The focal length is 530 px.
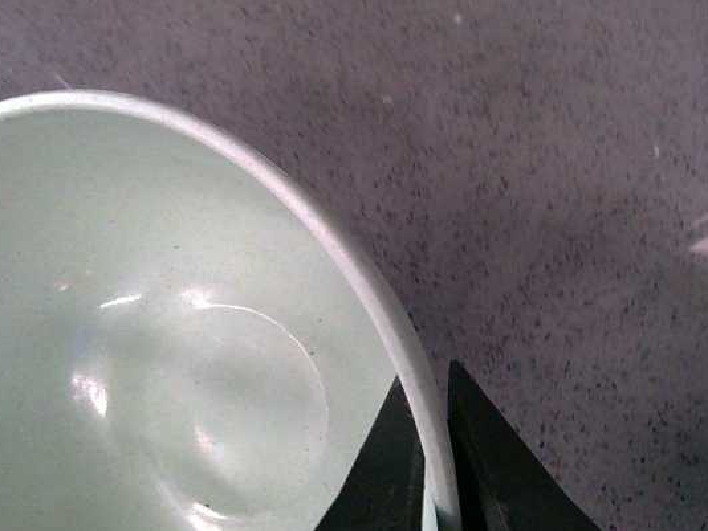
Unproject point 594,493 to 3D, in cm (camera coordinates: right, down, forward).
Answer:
(8.4, 7.9, 18.0)

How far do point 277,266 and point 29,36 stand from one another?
9.42 inches

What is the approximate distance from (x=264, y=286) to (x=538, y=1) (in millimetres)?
201

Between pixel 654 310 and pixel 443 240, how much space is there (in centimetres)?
8.4

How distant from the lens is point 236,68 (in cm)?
25.1

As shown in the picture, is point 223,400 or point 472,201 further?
point 472,201

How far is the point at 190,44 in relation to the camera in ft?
0.847

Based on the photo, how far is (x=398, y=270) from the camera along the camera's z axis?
212 mm

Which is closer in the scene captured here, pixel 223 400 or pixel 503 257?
pixel 223 400

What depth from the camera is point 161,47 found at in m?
0.260

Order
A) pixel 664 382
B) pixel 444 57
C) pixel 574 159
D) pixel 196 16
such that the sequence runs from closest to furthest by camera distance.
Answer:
pixel 664 382
pixel 574 159
pixel 444 57
pixel 196 16

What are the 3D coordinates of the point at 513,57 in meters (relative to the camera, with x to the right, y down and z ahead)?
(0.072, -0.094, 0.234)

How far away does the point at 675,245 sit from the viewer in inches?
7.90

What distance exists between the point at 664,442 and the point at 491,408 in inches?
5.39

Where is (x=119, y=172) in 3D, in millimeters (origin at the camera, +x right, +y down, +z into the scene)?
(-50, -20, 115)

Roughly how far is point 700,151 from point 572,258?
7.2 centimetres

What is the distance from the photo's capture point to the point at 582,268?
7.99 inches

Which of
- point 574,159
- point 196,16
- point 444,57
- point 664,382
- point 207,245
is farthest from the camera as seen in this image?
point 196,16

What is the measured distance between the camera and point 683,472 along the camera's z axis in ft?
0.584

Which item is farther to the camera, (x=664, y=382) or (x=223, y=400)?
(x=664, y=382)

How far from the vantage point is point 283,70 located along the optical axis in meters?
0.247

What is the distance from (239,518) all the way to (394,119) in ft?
0.549

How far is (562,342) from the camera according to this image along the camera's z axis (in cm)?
19.6
